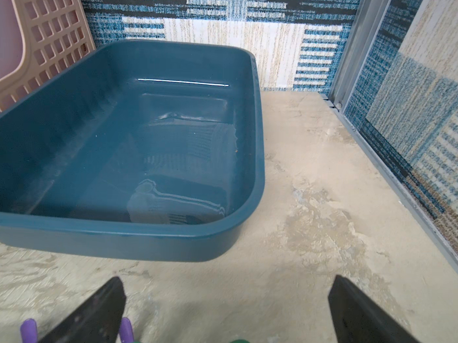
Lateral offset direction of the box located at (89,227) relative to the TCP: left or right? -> The box located at (89,227)? left.
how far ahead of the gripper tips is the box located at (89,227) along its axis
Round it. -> 4 cm in the pointing direction.
